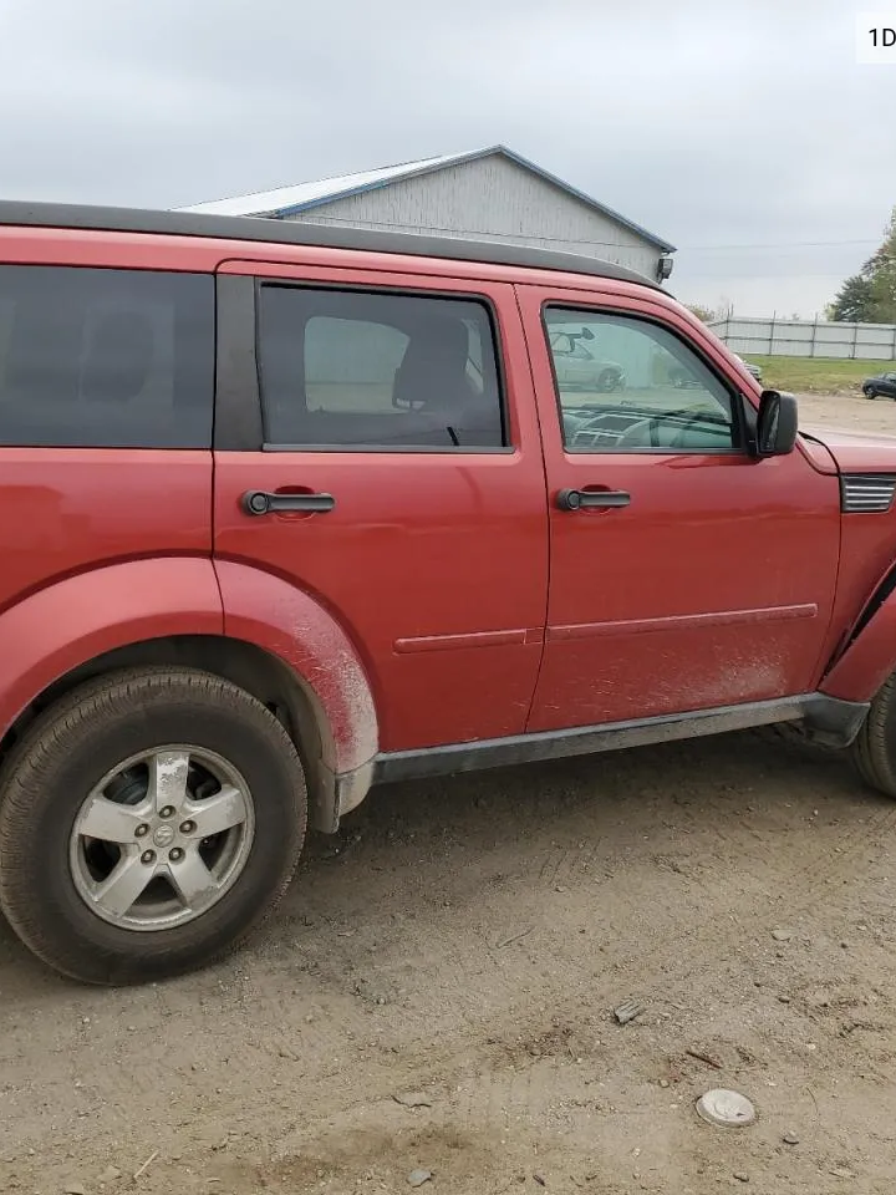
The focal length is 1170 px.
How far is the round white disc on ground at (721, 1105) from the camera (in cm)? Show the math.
Endpoints: (695, 1104), (755, 1112)
Physical size: about 14.6 cm
Size in the image = sqrt((755 - 695)^2 + (1112 - 1104)^2) = 61 px
Depth = focal length * physical size / size in the image = 1170 * 14.6 / 61 = 280.0 cm
